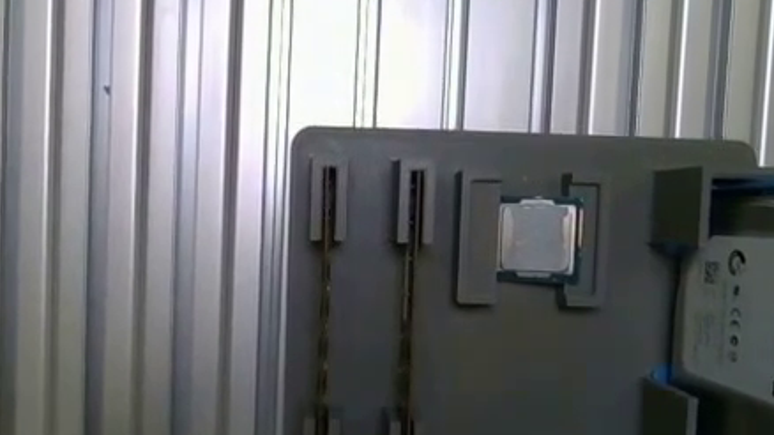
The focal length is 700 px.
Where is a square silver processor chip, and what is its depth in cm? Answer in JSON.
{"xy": [538, 227], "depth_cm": 29.7}
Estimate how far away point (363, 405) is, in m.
0.310
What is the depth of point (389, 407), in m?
0.310
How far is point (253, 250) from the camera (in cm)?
31.2
